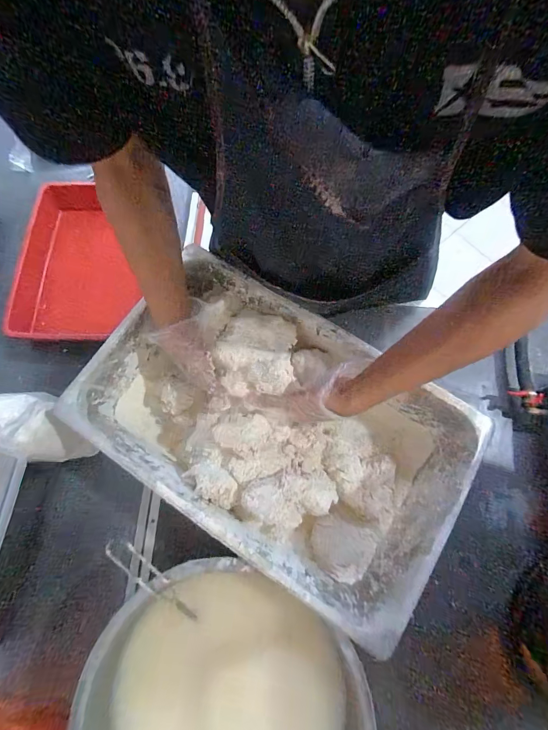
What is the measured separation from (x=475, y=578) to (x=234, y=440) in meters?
0.459

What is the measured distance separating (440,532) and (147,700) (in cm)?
43.3

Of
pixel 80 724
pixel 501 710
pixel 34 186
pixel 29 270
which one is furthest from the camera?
pixel 34 186

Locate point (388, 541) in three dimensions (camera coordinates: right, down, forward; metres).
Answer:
(0.171, 0.265, 0.509)

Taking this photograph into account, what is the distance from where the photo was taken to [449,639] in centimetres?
54.7

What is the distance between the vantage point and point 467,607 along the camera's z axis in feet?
1.794

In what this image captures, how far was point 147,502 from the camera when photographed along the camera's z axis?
1.850 ft

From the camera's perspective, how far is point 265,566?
0.408 meters

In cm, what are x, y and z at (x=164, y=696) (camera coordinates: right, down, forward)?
(-14.3, 43.2, 43.4)

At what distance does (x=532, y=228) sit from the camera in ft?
0.924

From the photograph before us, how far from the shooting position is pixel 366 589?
482 mm

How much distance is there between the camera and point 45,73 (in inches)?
10.81

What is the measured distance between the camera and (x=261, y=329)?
52.9cm

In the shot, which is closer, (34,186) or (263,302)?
(263,302)

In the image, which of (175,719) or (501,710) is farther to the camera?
(501,710)

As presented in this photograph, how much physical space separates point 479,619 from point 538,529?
0.547 feet

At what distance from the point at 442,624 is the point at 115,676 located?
0.500 metres

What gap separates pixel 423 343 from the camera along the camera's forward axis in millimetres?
390

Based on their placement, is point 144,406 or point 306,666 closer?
point 306,666

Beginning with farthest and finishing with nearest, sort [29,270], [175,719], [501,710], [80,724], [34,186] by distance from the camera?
[34,186] > [29,270] > [501,710] > [175,719] > [80,724]

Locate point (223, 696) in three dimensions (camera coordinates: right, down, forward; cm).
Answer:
(-6.7, 43.5, 43.8)

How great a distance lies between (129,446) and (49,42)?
1.434 feet

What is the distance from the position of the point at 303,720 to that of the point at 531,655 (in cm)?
33.1
